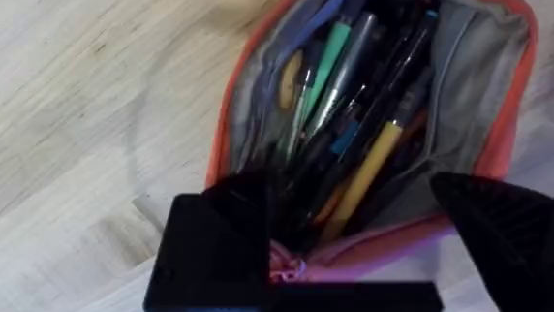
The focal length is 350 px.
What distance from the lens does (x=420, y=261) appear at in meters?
0.263

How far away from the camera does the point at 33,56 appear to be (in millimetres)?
253

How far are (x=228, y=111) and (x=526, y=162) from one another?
0.205 metres

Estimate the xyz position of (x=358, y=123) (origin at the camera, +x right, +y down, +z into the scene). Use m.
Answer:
(0.048, -0.019, 0.208)

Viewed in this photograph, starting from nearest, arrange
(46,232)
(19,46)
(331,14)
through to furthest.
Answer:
(331,14), (19,46), (46,232)

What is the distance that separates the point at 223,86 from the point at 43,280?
0.224 meters

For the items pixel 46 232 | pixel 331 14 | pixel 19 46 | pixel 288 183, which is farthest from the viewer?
pixel 46 232

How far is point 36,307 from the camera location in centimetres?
29.7

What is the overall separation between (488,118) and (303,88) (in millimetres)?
101

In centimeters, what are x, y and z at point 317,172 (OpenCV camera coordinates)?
(2.5, 1.0, 21.6)

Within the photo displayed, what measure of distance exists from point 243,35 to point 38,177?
7.62 inches

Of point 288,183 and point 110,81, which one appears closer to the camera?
point 288,183

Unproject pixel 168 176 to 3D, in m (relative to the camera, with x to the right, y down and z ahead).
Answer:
(-0.082, 0.016, 0.264)

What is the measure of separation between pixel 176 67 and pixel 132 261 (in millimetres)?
157

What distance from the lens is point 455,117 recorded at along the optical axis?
20.1 centimetres

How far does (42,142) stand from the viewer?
0.874 ft

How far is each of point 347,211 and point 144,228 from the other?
160mm

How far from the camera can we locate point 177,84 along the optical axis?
0.250 meters

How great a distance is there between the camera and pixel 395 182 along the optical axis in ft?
0.699

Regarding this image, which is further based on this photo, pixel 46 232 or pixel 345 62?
pixel 46 232

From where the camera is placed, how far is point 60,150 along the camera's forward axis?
0.267 meters

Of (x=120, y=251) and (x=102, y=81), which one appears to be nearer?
(x=102, y=81)

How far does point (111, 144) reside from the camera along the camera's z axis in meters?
0.263
